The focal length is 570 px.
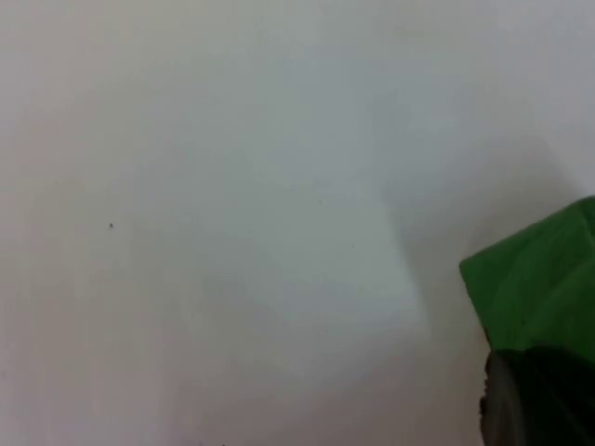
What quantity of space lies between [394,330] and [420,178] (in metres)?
0.043

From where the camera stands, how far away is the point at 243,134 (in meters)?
0.154

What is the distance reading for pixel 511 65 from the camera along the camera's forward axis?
0.177 meters

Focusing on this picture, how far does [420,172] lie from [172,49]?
0.251 ft

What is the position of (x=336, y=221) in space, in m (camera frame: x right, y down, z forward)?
(0.009, -0.003, 0.150)

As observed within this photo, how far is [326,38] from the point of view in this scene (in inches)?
6.62

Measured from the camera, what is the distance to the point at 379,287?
14.6 centimetres

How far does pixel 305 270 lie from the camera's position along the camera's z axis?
0.474ft

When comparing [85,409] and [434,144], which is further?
[434,144]

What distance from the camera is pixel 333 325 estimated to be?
141mm

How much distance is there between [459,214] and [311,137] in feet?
0.150

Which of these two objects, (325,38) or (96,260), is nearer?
(96,260)

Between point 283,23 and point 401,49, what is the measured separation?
0.036m

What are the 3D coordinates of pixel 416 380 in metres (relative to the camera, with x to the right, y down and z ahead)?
(0.028, 0.036, 0.140)

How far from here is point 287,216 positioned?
0.486 feet

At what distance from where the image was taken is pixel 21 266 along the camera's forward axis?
0.133 metres

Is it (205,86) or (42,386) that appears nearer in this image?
(42,386)

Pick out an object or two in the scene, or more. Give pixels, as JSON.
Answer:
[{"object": "green cube", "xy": [539, 273]}]
